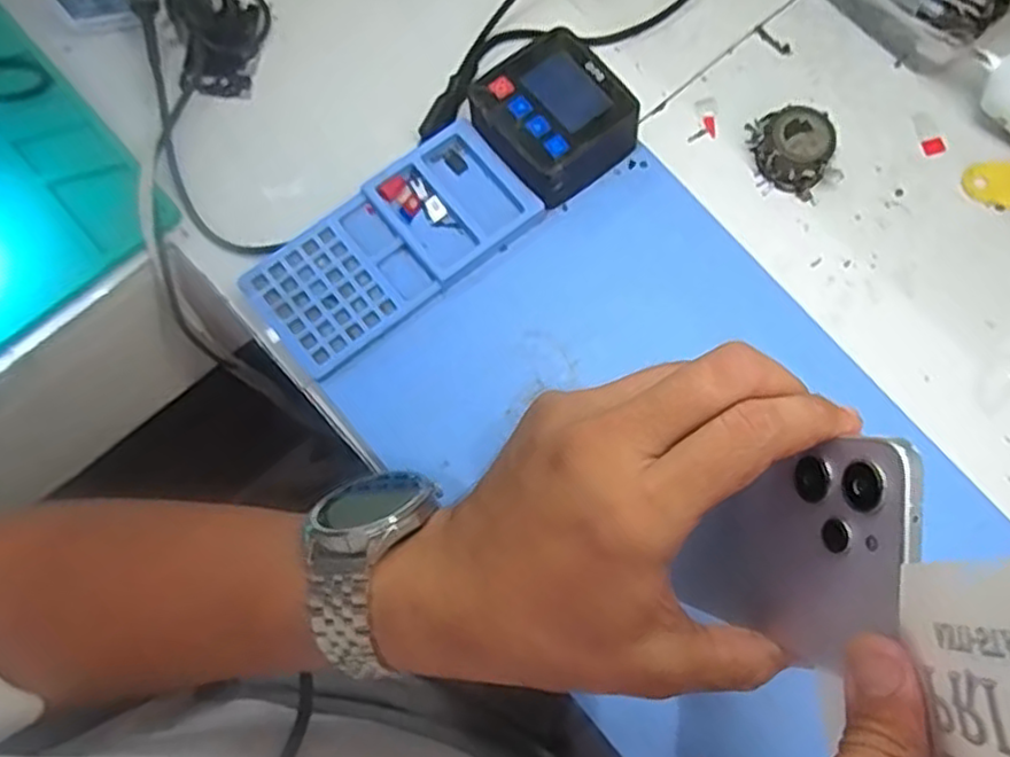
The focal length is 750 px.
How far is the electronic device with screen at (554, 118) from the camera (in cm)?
40.3
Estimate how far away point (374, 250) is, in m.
0.389
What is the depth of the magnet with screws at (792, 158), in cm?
41.5
